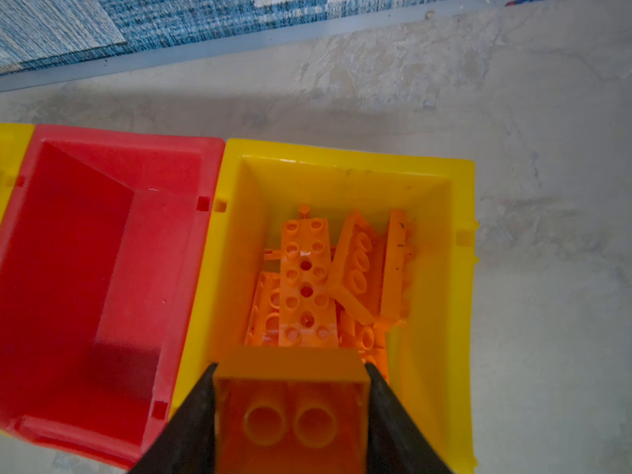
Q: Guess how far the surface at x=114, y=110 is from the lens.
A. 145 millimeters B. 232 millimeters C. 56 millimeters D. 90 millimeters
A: B
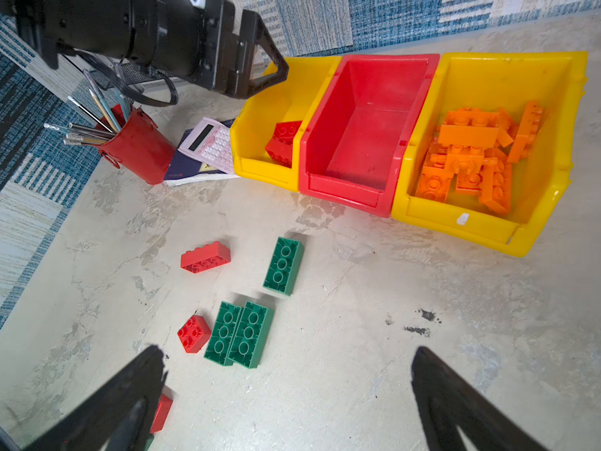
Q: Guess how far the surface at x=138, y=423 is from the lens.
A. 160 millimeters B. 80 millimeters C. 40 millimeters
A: B
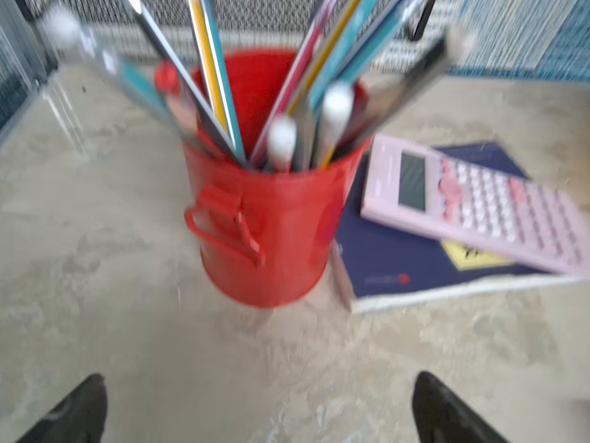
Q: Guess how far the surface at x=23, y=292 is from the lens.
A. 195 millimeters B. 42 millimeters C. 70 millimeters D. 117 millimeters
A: A
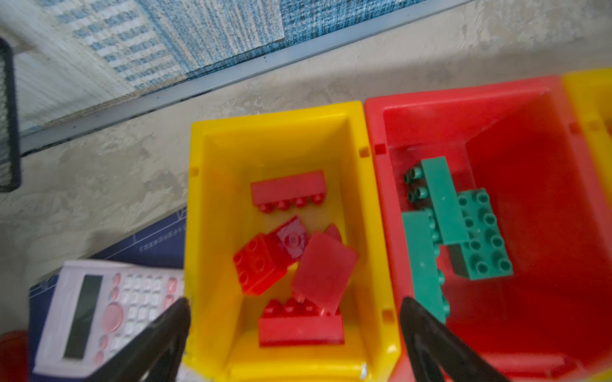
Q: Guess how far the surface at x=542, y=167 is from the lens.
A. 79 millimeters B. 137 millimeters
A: B
